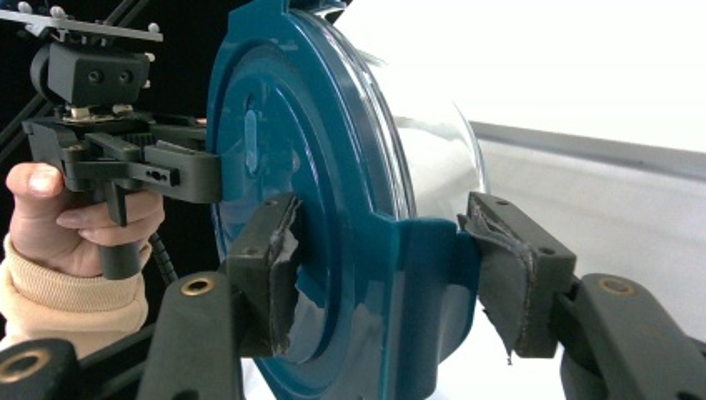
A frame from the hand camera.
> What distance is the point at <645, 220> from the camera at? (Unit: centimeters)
Approximately 26.7cm.
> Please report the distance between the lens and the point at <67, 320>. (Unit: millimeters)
270mm or so.
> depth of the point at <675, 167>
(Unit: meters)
Maybe 0.274m.
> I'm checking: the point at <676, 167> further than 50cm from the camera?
No
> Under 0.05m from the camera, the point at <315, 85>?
No
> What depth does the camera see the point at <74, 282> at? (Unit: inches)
10.2in, roughly.
